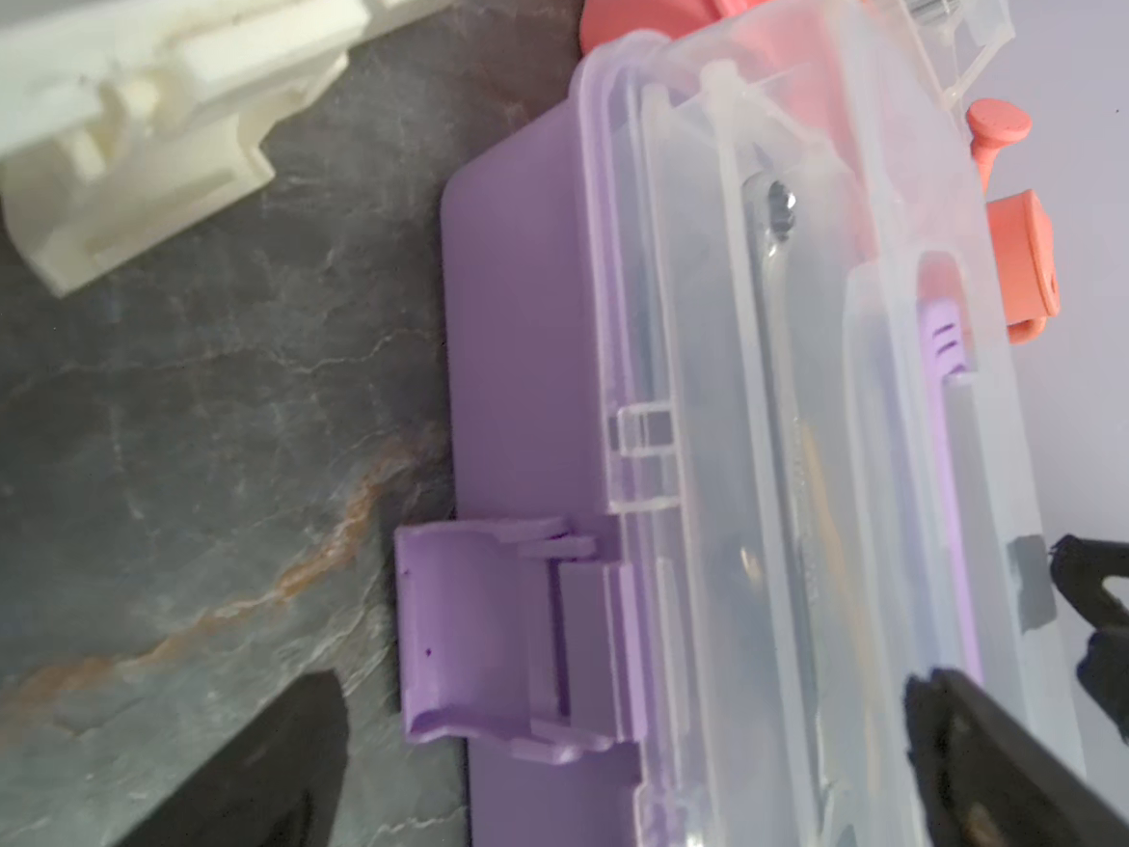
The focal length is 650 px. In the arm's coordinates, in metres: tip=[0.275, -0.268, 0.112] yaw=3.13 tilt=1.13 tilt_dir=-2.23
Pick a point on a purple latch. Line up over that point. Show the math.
Purple latch: pixel (483, 635)
Where the gripper would land: (301, 667)
Error right in the picture ~ 0.030 m
Error up in the picture ~ 0.006 m
Picture right, in the arm's axes = (cos(yaw), sin(yaw)) = (cos(3.13), sin(3.13)) = (-1.000, 0.012)
Picture up, in the arm's axes = (-sin(yaw), cos(yaw)) = (-0.012, -1.000)
Move = error right * picture right + error up * picture up = 0.030 * (-1.000, 0.012) + 0.006 * (-0.012, -1.000) = (-0.030, -0.006) m
Goal = tip + move = (0.275, -0.268) + (-0.030, -0.006) = (0.245, -0.274) m
Distance to move = sqrt((-0.030)**2 + (-0.006)**2) = 0.031 m
Already lined up (within 0.02 m)? 0.031 >= 0.02, so no
